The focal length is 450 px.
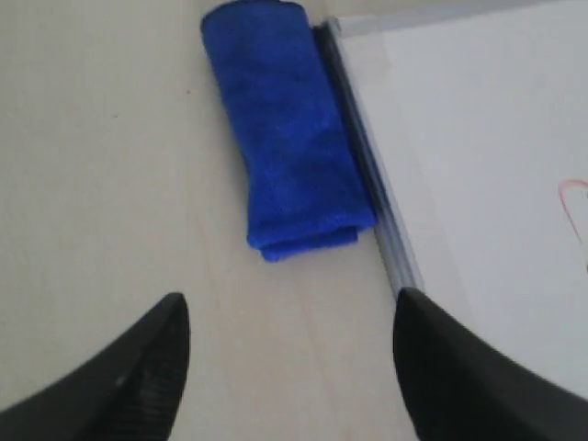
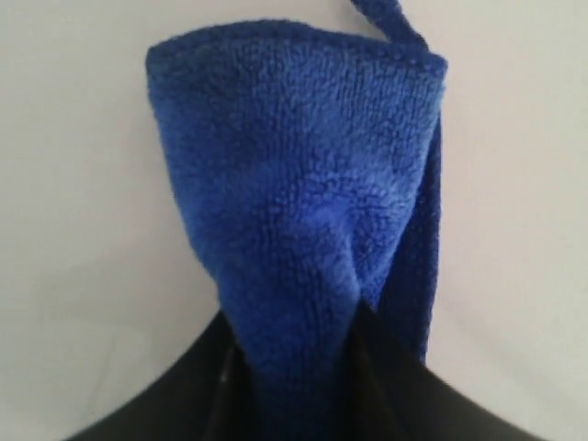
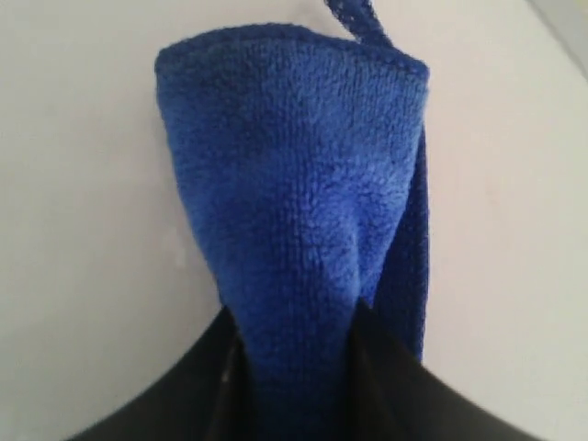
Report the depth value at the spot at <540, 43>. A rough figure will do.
Roughly 0.18 metres
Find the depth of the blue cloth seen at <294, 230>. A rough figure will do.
Roughly 0.09 metres
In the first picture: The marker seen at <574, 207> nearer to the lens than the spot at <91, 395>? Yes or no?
No
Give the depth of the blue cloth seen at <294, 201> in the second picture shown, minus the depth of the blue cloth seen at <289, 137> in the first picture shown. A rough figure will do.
-0.15 metres
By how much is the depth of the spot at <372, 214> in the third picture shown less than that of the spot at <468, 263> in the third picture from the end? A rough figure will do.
0.18 metres
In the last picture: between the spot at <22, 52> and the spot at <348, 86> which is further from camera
The spot at <22, 52>
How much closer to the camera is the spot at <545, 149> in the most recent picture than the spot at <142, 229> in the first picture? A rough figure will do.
0.09 metres
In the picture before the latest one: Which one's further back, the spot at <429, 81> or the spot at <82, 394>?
The spot at <82, 394>
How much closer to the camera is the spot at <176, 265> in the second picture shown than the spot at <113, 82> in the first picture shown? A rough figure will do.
0.15 metres
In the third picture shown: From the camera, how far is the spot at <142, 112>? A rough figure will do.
Roughly 0.13 metres
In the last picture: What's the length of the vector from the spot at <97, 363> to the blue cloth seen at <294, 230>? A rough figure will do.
Roughly 0.08 metres
